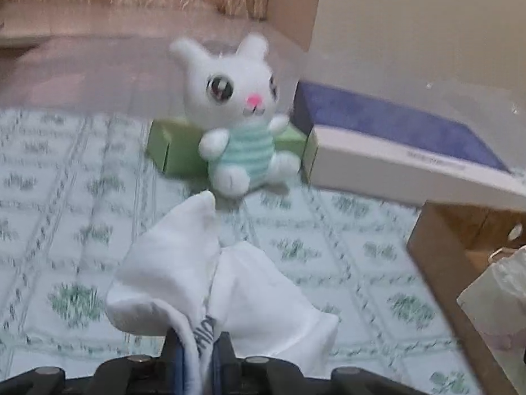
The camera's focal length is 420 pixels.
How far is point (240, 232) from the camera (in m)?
0.424
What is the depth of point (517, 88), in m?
1.297
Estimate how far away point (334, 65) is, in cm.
107.2
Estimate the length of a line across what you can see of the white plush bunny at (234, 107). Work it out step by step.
Actual size ≈ 15.2 cm
Edges: (220, 55), (257, 186)
Apparent size = √((257 - 220)² + (186 - 55)²) = 136 px
